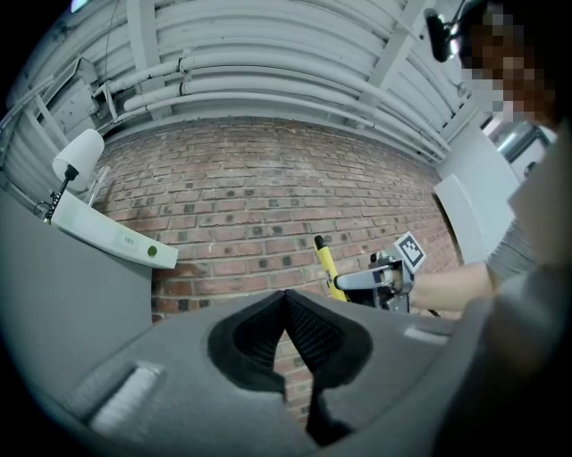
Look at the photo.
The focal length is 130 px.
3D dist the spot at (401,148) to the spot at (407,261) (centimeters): 196.8
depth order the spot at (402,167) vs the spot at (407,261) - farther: spot at (402,167)
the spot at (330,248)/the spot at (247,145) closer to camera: spot at (330,248)
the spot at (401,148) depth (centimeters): 125.3
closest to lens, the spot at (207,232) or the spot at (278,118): spot at (207,232)
